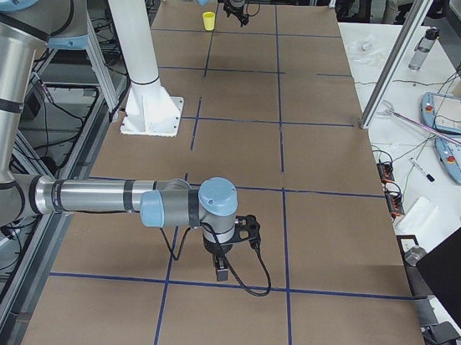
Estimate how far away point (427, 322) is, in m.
1.020
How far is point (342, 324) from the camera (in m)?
0.947
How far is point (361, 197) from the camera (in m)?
1.218
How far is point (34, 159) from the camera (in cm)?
183.1
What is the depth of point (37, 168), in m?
1.867
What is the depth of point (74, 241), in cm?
110.2
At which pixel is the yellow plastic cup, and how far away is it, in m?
(209, 17), 1.924 m
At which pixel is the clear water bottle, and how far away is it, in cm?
(425, 43), 180.8 cm
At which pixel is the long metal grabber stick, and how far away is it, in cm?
(387, 108), 168.9 cm
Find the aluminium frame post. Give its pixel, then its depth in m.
(413, 27), 1.046 m
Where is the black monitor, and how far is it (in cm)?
(458, 270), 82.6 cm
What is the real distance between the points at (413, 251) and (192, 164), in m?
0.905
